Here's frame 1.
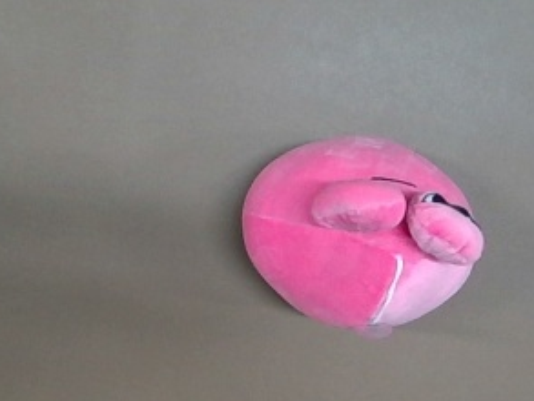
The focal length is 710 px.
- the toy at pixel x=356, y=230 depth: 48 centimeters
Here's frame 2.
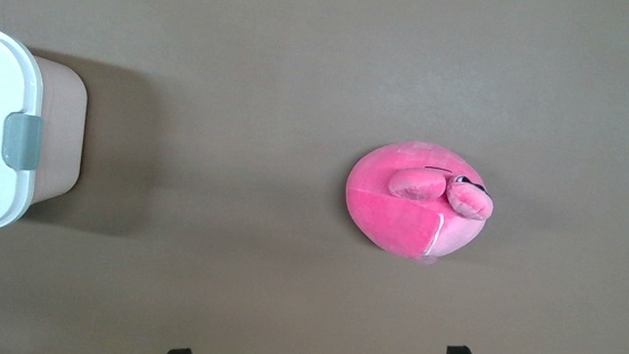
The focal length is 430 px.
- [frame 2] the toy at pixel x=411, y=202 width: 17 centimeters
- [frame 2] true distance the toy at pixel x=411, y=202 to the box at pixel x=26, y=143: 44 centimeters
